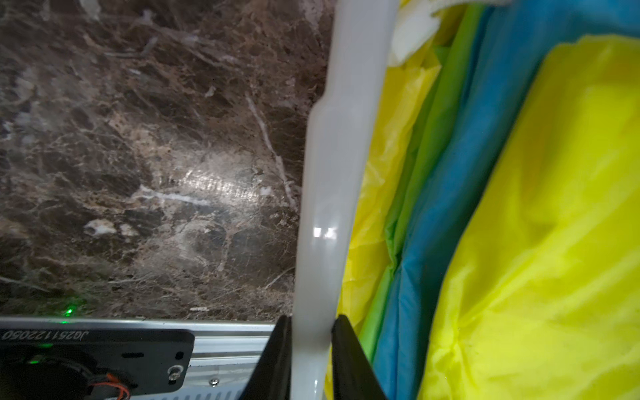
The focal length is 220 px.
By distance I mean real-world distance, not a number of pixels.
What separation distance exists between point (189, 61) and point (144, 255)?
5.04 inches

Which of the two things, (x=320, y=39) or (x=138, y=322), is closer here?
(x=320, y=39)

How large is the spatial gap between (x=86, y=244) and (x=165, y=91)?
0.364 ft

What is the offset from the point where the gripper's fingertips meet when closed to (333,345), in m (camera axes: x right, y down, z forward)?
(0.007, -0.002, -0.016)

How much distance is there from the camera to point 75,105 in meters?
0.116

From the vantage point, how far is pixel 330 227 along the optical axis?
75mm

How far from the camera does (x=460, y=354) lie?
12.1 cm

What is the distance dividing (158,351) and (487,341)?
0.797 feet

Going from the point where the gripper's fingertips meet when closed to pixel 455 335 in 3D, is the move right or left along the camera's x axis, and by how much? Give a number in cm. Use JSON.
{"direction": "right", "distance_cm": 7.5}

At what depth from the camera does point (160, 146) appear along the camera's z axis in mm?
135

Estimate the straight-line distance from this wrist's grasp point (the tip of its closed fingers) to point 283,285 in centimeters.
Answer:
12.3

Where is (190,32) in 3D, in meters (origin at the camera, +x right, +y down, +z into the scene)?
(-0.064, -0.081, 0.116)

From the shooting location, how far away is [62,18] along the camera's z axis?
0.335 ft

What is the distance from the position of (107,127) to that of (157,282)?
11.1cm

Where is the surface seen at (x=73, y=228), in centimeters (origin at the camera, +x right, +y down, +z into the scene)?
(-15.2, 1.7, 14.2)

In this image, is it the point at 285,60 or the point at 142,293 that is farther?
the point at 142,293

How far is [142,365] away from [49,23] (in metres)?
0.230

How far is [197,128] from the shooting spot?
13.6 centimetres

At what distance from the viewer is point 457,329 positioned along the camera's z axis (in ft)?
0.388

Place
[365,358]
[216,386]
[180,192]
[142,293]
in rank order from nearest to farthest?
[365,358] → [180,192] → [142,293] → [216,386]

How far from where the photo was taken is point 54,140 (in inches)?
4.73

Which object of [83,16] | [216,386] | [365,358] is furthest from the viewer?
[216,386]

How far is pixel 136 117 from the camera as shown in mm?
125

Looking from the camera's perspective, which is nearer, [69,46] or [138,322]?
[69,46]

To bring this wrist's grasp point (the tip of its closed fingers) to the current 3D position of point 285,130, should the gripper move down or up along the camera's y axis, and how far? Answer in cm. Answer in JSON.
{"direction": "up", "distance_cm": 9.4}

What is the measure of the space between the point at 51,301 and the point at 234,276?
0.123 m

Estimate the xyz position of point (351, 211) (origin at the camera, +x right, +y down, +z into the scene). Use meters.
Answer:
(0.013, 0.004, 0.076)
